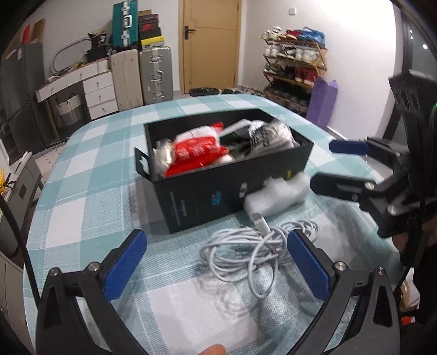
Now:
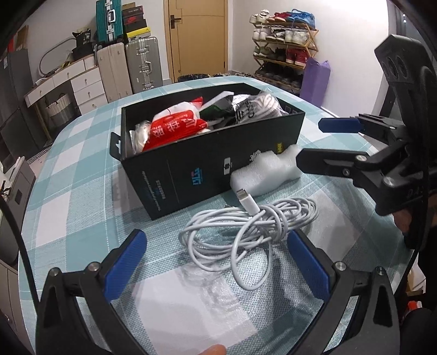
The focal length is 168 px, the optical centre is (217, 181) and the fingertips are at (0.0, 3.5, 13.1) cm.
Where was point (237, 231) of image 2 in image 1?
[251, 249]
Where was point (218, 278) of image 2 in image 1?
[229, 287]
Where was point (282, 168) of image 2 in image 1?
[290, 193]
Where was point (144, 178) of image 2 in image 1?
[170, 197]
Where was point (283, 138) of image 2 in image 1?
[293, 165]
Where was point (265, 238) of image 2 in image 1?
[273, 255]
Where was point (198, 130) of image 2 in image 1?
[220, 156]
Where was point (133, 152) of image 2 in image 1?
[157, 171]
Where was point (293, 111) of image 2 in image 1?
[303, 142]
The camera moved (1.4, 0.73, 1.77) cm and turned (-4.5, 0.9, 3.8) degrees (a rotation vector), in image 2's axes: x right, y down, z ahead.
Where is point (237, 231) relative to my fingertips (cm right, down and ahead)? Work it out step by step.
Same point in image 1: (251, 249)
Lens distortion: too large to triangulate
Depth: about 14.0 cm
Right of the camera = (x - centre x) * depth / focal length = (237 - 217) * 14.0 / 168 = 1.7 cm
Down from the camera = (y - centre y) * depth / focal length = (231 - 181) * 14.0 / 168 = 4.2 cm
Offset = (right, down, depth) - fingertips = (1.7, 4.2, 14.0) - (0.0, 3.5, 13.1) = (1.7, 0.7, 0.9) cm
Between the fingers? maybe
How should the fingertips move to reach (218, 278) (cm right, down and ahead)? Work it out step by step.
Same point in image 1: (229, 287)
Lens distortion: too large to triangulate
Depth: about 11.3 cm
Right of the camera: about 0.0 cm
Down from the camera: about 7.4 cm
Offset = (right, down, depth) - fingertips = (0.0, 7.4, 11.3) - (0.0, 3.5, 13.1) = (0.0, 3.9, -1.8) cm
Between the fingers? no
